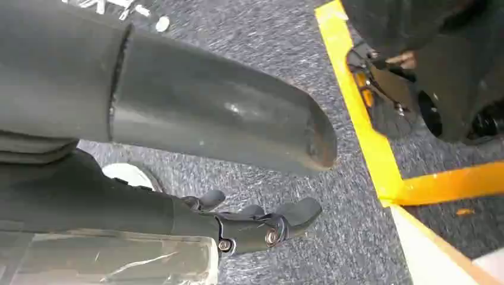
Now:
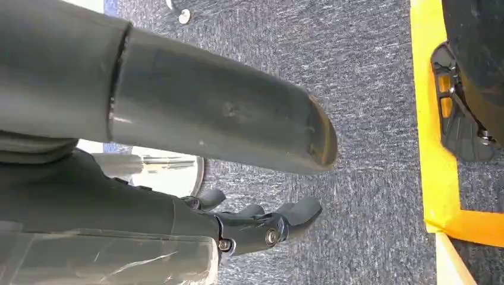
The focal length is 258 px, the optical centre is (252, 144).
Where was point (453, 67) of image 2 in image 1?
[364, 66]
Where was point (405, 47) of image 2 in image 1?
[324, 56]
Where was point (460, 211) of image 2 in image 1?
[402, 181]
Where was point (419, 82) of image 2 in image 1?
[342, 83]
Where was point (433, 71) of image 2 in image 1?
[350, 71]
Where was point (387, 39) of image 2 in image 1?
[308, 52]
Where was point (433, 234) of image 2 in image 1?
[388, 208]
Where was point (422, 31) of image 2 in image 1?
[333, 42]
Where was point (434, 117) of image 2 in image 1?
[361, 108]
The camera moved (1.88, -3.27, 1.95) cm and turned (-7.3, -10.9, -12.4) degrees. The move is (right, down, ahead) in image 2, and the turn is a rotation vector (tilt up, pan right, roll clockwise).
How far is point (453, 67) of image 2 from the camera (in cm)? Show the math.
In image 1: (364, 66)
Lens distortion: small
Without the rotation = (364, 66) rotated by (7.3, 10.9, 12.4) degrees = (457, 53)
Shift in y = 53 - 67 = -14 px
Pixels from centre = 53 - 144 = -91 px
Depth = (focal length * move down - pixels from centre * move ahead) / shift = (258 * (-3.27) - (-91) * 1.95) / (-14) = (-843.66 - (-177.45)) / (-14) = -666.21 / (-14) = 47.6 cm
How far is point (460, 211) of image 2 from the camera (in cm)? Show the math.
In image 1: (402, 181)
Lens distortion: small
Without the rotation = (402, 181) rotated by (7.3, 10.9, 12.4) degrees = (462, 192)
Shift in y = 192 - 211 = -19 px
Pixels from centre = 192 - 144 = 48 px
Depth = (focal length * move down - pixels from centre * move ahead) / shift = (258 * (-3.27) - 48 * 1.95) / (-19) = (-843.66 - 93.6) / (-19) = -937.26 / (-19) = 49.3 cm
